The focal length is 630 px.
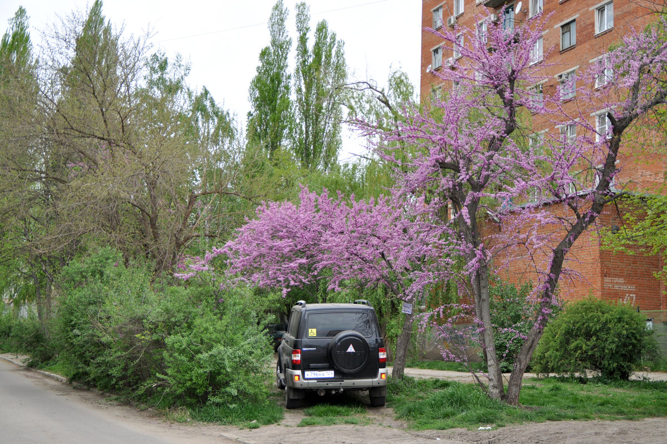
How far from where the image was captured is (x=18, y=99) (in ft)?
64.0

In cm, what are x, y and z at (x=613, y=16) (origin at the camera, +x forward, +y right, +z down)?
(2852, 1271, -933)

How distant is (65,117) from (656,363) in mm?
17921

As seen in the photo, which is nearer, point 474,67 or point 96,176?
point 474,67

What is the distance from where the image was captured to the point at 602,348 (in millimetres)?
16125

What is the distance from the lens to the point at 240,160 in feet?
74.9

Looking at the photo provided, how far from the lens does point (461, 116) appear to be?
38.1ft

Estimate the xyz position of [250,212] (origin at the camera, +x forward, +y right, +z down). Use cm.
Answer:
(2036, -268, -32)

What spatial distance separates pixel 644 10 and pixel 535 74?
57.9 ft

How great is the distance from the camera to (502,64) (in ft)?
36.4

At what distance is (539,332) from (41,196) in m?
16.8

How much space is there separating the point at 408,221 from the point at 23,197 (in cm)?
1314

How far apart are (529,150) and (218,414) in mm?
7345

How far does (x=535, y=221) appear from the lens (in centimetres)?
1095

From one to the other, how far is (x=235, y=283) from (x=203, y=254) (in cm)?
797

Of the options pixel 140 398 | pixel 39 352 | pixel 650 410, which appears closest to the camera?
pixel 650 410

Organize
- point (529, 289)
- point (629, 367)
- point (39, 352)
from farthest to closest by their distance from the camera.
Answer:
1. point (39, 352)
2. point (529, 289)
3. point (629, 367)

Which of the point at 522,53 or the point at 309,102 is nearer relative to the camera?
the point at 522,53

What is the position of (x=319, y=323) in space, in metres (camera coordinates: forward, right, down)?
(12.17, -0.27, 1.97)

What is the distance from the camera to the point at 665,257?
19.6 m

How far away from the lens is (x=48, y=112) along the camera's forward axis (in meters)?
19.3

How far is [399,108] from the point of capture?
16.3m

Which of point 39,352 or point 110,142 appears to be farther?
point 39,352
